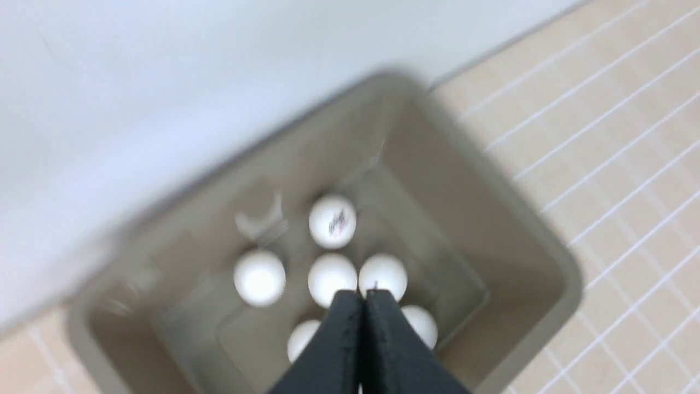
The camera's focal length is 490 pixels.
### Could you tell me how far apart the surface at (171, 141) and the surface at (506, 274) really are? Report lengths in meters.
That's roughly 0.284 m.

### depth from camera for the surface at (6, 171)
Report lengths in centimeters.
Around 22.3 cm.

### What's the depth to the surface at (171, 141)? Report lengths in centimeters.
It's 28.5 cm away.

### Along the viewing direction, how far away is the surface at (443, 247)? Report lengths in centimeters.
Maybe 44.5 cm.

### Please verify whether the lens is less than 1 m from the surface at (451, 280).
yes

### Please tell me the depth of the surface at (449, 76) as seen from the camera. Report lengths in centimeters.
That's 49.4 cm.

